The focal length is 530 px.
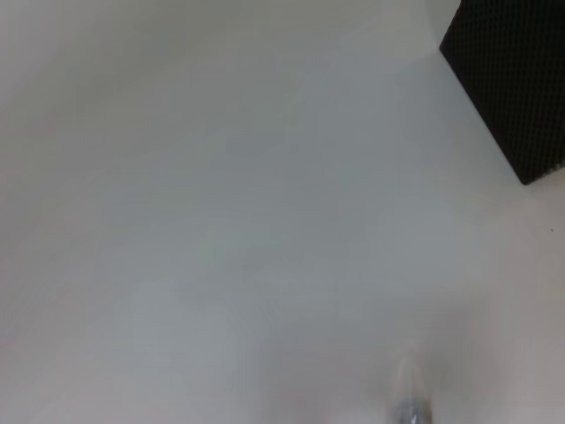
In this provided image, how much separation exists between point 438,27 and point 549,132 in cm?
7.5

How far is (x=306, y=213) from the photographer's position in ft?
0.708

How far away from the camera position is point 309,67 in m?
0.231

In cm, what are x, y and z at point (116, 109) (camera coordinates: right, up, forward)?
(-7.3, 4.4, 22.9)

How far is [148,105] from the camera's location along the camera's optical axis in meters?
0.229

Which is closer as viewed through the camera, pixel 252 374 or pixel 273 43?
pixel 252 374

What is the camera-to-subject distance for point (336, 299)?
0.207m

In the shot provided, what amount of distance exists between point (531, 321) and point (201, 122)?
153 mm

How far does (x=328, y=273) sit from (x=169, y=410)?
0.078m

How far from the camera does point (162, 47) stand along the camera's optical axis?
0.235 metres

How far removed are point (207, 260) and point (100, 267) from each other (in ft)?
0.138

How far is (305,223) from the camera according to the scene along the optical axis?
215 millimetres

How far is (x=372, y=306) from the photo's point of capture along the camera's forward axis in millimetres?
206

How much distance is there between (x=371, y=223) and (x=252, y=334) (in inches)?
2.51

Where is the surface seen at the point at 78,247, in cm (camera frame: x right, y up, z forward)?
(-8.4, -1.4, 21.5)

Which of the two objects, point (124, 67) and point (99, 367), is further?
point (124, 67)

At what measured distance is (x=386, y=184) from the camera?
21.8cm

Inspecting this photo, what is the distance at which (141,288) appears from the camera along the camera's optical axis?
0.689 ft

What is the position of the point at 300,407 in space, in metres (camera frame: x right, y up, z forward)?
(0.004, -0.072, 0.198)

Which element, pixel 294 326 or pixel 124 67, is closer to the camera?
pixel 294 326

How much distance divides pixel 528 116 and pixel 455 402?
107mm
